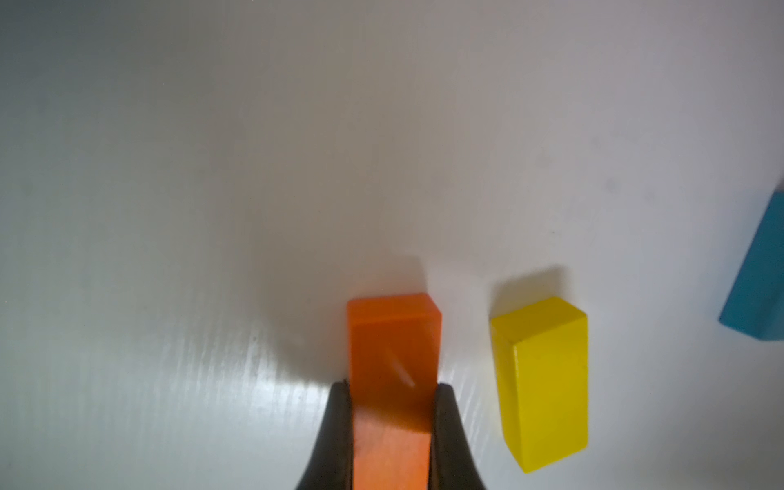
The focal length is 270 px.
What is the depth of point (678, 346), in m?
0.121
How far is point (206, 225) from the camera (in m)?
0.074
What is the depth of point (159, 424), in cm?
8.6
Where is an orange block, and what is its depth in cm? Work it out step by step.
Location: (396, 324)
Opposite edges: (350, 391), (435, 391)
Size in the image = 435 - 350 = 85 px
True size ≈ 2.6 cm
Depth = focal length · true size / size in the image = 270 · 2.6 / 85 = 8.3 cm
